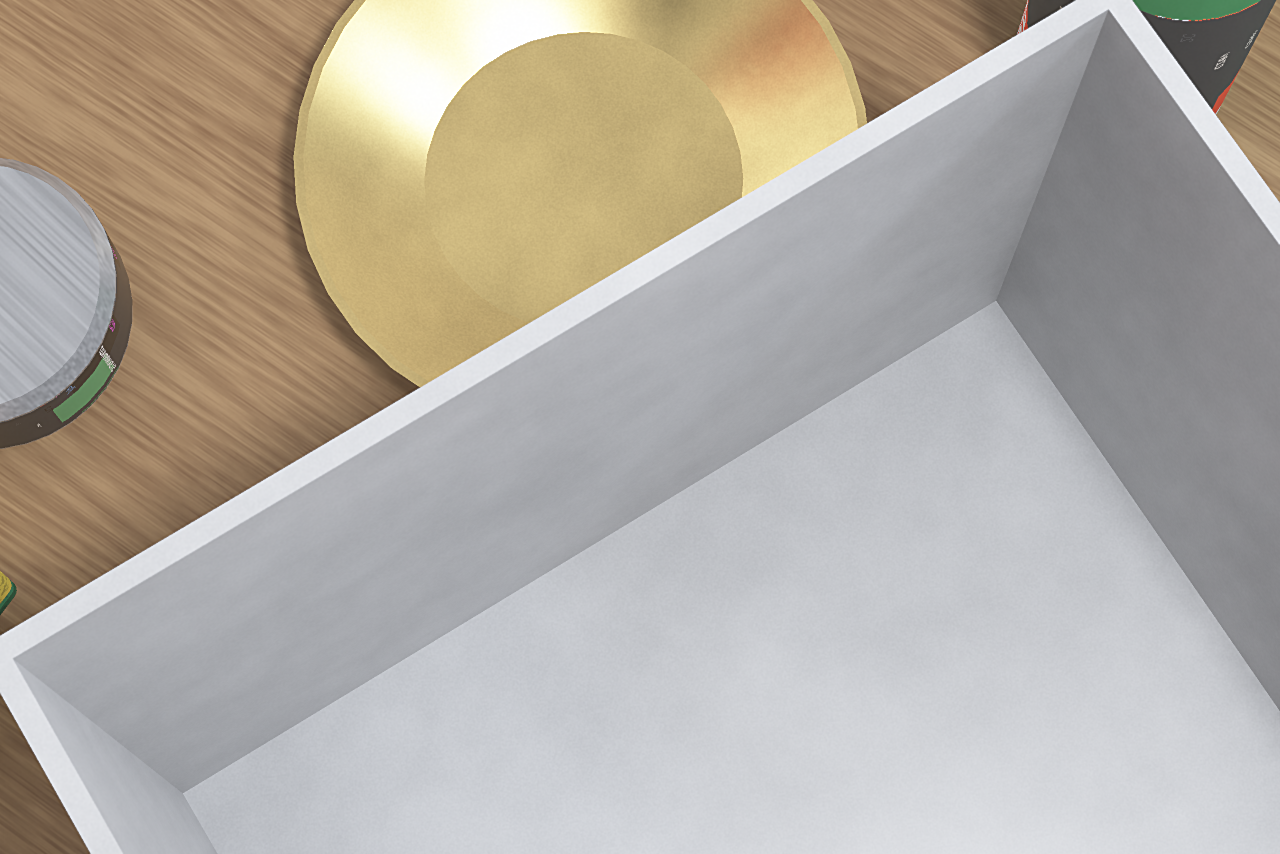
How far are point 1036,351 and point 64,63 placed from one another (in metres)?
0.321

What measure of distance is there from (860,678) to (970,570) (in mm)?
47

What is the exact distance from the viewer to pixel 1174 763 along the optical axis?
79.5cm

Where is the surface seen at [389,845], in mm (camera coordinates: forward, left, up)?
(790, 73, -123)

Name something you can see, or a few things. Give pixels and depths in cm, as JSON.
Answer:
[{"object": "plate", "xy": [541, 150], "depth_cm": 84.7}]

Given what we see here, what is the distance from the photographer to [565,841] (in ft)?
2.592

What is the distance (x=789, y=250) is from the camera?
0.651 m

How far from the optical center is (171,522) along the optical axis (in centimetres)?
82.0

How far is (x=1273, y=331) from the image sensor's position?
64.0 cm

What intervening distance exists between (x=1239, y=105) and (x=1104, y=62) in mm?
223

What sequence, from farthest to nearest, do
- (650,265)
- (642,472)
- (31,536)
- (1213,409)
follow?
(31,536) > (642,472) > (1213,409) > (650,265)

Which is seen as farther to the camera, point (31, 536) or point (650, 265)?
point (31, 536)

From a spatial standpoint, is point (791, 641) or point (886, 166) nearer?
point (886, 166)

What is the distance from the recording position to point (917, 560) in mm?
812

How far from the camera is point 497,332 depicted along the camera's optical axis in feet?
2.713

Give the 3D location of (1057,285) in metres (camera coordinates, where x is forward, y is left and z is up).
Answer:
(0.770, -0.119, 0.040)

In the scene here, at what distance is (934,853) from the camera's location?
788mm

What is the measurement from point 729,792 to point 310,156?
0.232 m
